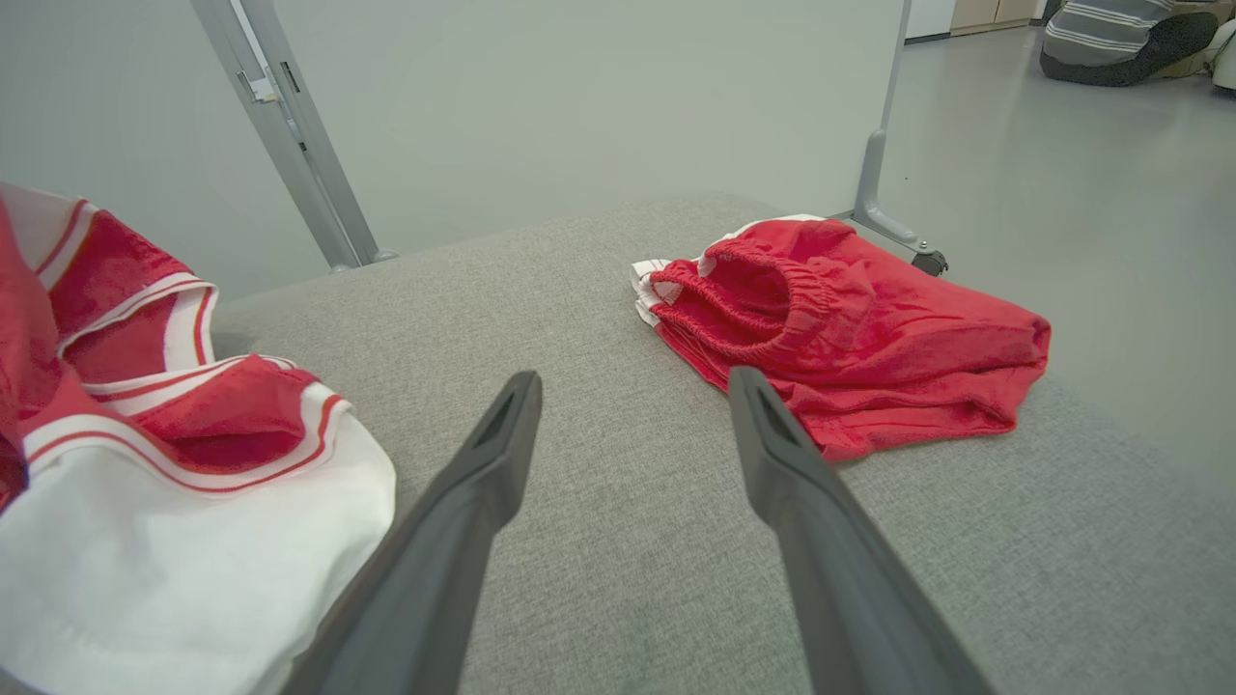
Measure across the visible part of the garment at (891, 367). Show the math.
Real size ≈ 18.3 cm
Endpoints: (666, 260), (1014, 426)
Size in pixels = √((1014 − 666)² + (426 − 260)²) = 386 px
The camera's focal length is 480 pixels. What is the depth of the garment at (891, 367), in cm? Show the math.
Distance = focal length × real size / size in pixels = 480 × 18.3 / 386 = 22.8 cm
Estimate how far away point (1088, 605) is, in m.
0.152
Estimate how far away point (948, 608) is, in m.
0.158
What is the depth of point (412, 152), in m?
0.611
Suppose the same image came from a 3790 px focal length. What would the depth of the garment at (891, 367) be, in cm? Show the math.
Distance = focal length × real size / size in pixels = 3790 × 18.3 / 386 = 179.7 cm
